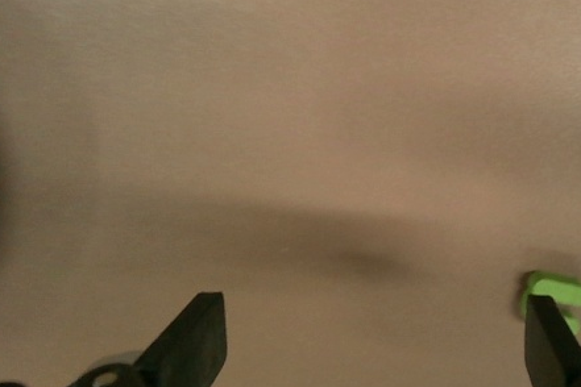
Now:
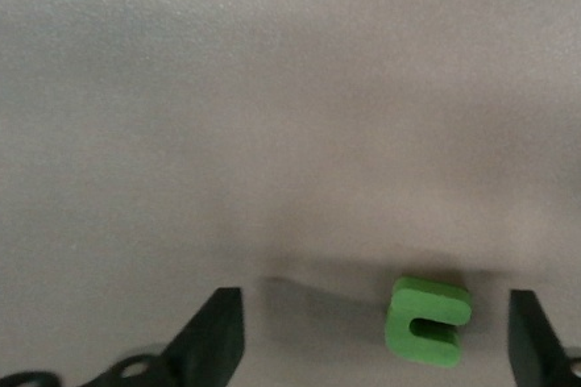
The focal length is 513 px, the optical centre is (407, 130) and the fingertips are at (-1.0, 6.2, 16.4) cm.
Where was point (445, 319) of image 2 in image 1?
[570, 301]
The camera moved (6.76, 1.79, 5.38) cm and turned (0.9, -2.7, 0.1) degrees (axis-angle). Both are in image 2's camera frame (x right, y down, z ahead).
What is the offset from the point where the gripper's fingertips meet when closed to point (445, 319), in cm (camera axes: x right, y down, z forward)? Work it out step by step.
Same point in image 1: (570, 301)
Lens distortion: small
With the camera's turn undone = (570, 301) rotated by (-0.9, 2.7, -0.1) degrees = (598, 313)
Parallax in x = 598 - 445 = 153 px
Pixels from centre = 598 - 407 = 191 px
Depth = (focal length · move right - pixels from centre · move ahead) / parallax = (513 · 6.76 - 191 · 5.38) / 153 = (3467.88 - 1027.58) / 153 = 2440.3 / 153 = 15.9 cm
Right of the camera = (x - centre x) · depth / focal length = (445 - 407) · 15.9 / 513 = 1.2 cm
Down from the camera = (y - centre y) · depth / focal length = (319 - 130) · 15.9 / 513 = 5.9 cm
From the fingertips = (right, down, depth) - fingertips = (1.2, 5.9, 15.9) - (-1.0, 6.2, 16.4) = (2.2, -0.3, -0.5) cm
Is that point where the fingertips would close? maybe
